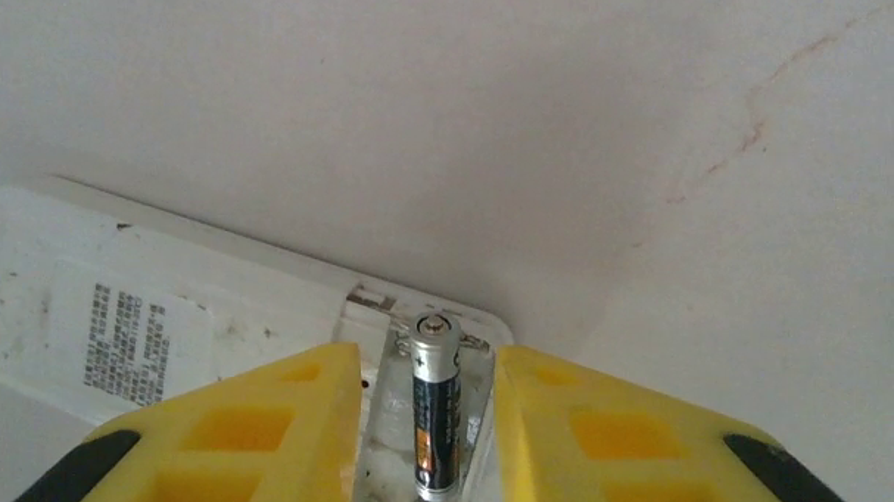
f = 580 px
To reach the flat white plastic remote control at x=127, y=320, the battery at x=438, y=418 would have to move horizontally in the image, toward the left.
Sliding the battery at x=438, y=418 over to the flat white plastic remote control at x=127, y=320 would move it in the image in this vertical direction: up.
